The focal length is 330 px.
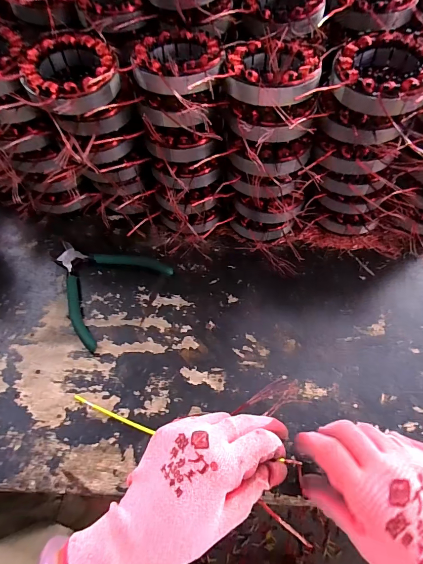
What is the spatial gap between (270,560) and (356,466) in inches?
25.85

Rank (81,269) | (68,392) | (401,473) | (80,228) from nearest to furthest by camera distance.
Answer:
(401,473), (68,392), (81,269), (80,228)

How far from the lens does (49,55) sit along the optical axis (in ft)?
1.042

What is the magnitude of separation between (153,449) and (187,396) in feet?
0.273

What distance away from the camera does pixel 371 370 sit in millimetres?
341

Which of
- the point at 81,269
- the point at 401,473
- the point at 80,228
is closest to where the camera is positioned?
the point at 401,473

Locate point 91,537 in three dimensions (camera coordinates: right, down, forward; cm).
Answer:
(-7.7, 16.5, 21.6)

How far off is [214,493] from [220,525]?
0.086 feet

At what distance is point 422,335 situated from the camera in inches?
14.07

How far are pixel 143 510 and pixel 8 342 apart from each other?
23.7cm

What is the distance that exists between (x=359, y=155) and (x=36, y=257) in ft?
1.269

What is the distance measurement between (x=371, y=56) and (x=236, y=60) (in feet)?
0.412

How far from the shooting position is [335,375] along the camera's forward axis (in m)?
0.338

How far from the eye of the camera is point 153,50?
0.328m

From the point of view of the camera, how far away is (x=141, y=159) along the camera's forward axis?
38.5 centimetres

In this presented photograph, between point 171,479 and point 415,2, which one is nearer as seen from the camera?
point 171,479

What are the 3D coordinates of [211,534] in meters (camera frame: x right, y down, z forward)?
(0.000, 0.163, 0.216)

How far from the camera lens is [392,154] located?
1.067 feet

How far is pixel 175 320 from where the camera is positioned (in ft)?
1.220

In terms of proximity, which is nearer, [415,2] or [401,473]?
[401,473]

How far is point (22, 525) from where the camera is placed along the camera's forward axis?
37.3cm

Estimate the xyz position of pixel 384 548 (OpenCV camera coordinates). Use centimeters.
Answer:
(10.4, 16.1, 20.2)
